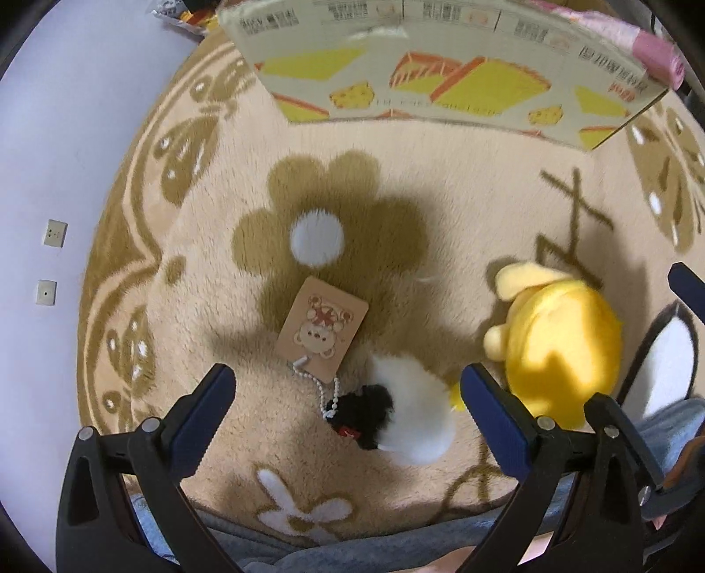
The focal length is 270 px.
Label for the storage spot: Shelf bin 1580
I need the depth offset of the card tag at (322, 334) relative to the small black-and-white plush keychain at (398, 417), please. In cm, please. A rough figure will do.
It's 4 centimeters deeper.
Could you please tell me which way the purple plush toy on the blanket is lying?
There is no purple plush toy on the blanket; the larger plush there is yellow.
Camera distance of the round yellow plush at (562, 337)? In cm, please. A rough figure will do.
It's about 10 centimeters away.
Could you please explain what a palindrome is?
A palindrome is a word or phrase that reads the same forwards and backwards, such as "level".
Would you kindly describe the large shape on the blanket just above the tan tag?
It is a brown flower with rounded petals and a white centre.
depth of the spot at (199, 105) relative to the cardboard box at (440, 66), how much more
In cm, please. A rough figure will do.
Approximately 10 centimeters.
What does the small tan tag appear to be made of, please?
Cardboard or thick paper
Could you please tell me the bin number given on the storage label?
Bin 1580
